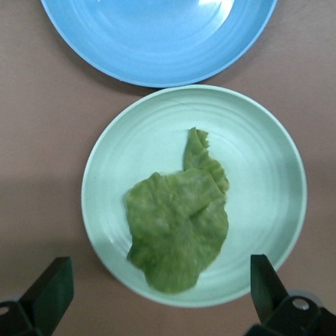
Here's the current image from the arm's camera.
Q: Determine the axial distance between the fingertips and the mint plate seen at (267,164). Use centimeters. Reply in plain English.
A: The remaining forward travel before the fingers are even with the mint plate seen at (267,164) is 11.8 centimeters.
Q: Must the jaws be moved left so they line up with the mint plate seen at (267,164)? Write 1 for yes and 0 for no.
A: 0
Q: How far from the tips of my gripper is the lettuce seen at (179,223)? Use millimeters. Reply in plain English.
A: Straight-line range from the fingertips to the lettuce seen at (179,223): 104 millimeters.
